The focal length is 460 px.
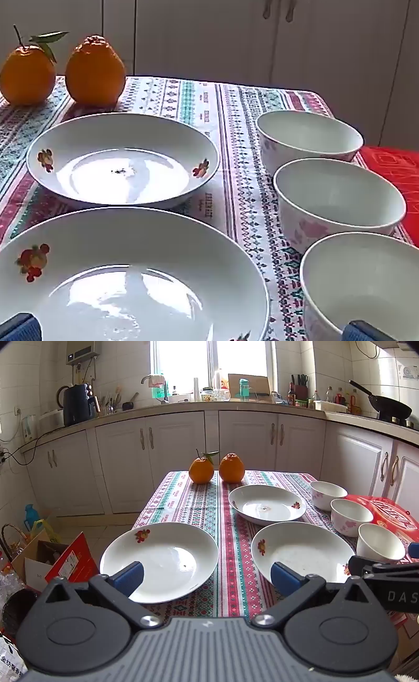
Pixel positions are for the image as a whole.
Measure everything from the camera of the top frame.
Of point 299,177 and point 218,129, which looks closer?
point 299,177

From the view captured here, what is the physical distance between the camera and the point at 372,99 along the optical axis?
4.405ft

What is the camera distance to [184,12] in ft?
3.917

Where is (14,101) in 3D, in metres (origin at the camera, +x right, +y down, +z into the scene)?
(-0.261, -0.098, 0.586)

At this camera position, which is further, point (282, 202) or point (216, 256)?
point (282, 202)

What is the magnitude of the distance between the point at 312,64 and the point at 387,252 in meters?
1.055

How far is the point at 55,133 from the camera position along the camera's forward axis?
46.2 centimetres

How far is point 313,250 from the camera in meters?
0.289

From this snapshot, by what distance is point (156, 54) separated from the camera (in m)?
1.244

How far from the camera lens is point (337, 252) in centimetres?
30.1

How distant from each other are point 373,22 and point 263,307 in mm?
1166

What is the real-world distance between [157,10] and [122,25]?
10.1 cm

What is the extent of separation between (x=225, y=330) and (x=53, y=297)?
0.389ft

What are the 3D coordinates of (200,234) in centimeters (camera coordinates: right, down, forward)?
(-0.6, 4.6, 33.3)

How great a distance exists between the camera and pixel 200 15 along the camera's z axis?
1202 millimetres

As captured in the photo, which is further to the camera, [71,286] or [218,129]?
[218,129]

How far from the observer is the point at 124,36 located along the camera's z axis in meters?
1.211
